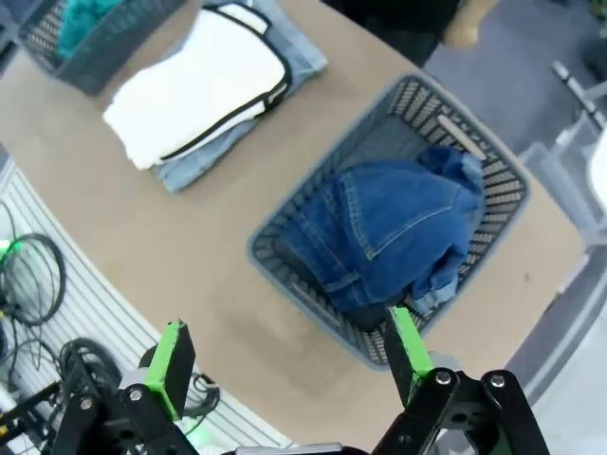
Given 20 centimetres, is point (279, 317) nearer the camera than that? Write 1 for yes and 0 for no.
0

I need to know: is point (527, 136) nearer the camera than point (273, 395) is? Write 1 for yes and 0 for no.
0

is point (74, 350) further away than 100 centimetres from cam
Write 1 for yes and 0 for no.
0

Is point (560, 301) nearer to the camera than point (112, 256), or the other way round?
point (112, 256)

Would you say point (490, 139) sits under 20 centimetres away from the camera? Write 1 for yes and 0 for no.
0

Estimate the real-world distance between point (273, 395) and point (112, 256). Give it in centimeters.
34.7

